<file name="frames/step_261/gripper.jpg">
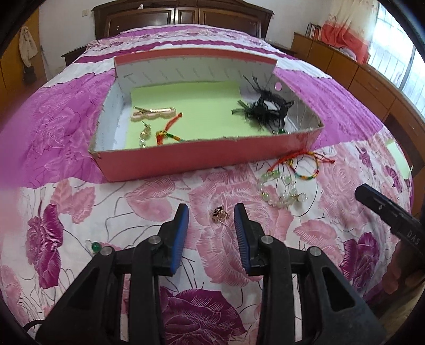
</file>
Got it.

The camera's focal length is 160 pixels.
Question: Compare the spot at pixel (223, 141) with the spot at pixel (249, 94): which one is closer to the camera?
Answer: The spot at pixel (223, 141).

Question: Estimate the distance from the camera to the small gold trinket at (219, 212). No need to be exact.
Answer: Around 15 centimetres.

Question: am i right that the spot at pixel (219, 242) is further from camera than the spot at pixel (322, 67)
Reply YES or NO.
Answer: NO.

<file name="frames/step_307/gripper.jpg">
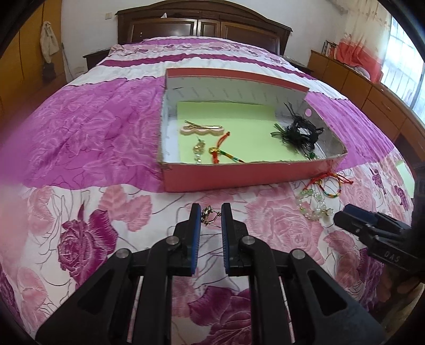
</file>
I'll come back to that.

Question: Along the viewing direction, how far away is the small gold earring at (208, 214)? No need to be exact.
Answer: Around 16 centimetres.

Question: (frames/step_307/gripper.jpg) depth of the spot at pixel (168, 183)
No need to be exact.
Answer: Around 16 centimetres.

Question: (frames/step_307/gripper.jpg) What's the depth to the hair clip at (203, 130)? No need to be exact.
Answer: Around 24 centimetres.

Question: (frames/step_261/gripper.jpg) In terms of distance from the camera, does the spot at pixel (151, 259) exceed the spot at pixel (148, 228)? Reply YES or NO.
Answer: NO.

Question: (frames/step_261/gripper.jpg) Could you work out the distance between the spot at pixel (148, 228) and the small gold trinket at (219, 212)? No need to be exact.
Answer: Around 7 centimetres.

